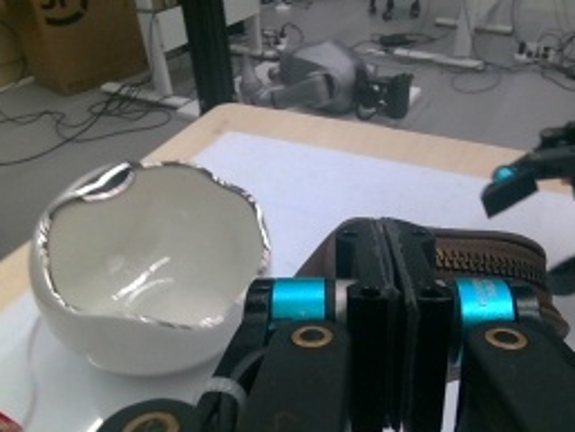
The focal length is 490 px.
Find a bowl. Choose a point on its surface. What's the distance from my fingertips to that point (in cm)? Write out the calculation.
Where the fingertips would meet: pixel (379, 289), depth ~ 11.4 cm
Bowl: pixel (148, 258), depth ~ 33.3 cm
Ahead = object depth - fingertip depth = 33.3 - 11.4 = 21.9 cm
Right of the fingertips ~ -14.0 cm
Down from the fingertips ~ -0.7 cm
Straight-line distance = sqrt(ahead**2 + right**2 + down**2) = sqrt(21.9**2 + (-14.0)**2 + (-0.7)**2) = 26.0 cm
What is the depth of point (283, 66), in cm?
198.3
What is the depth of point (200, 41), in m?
1.242
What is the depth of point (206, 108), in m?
1.357
